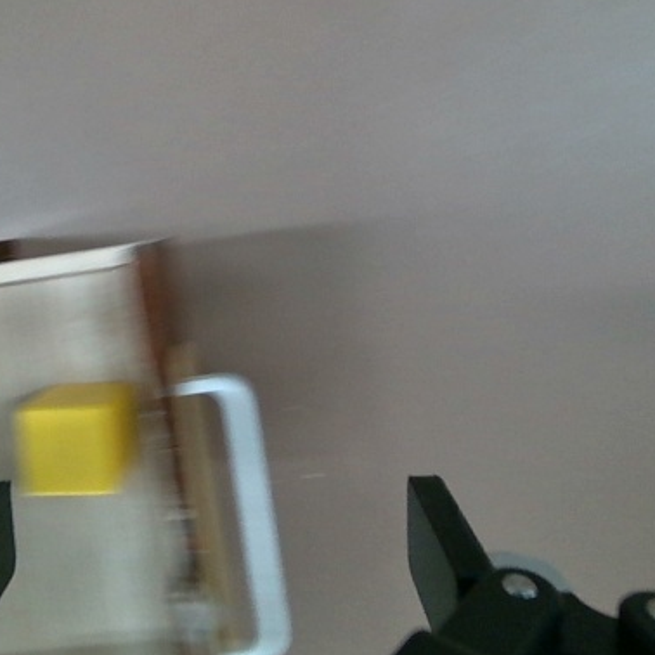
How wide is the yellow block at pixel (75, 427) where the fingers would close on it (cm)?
approx. 6.8 cm
